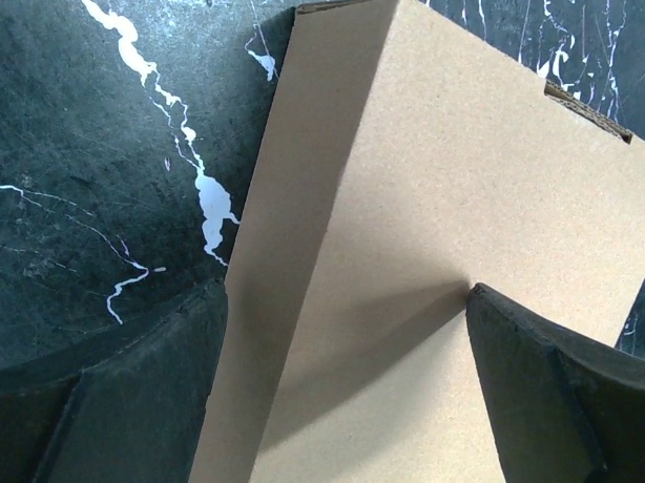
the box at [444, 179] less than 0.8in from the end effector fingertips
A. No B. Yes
A.
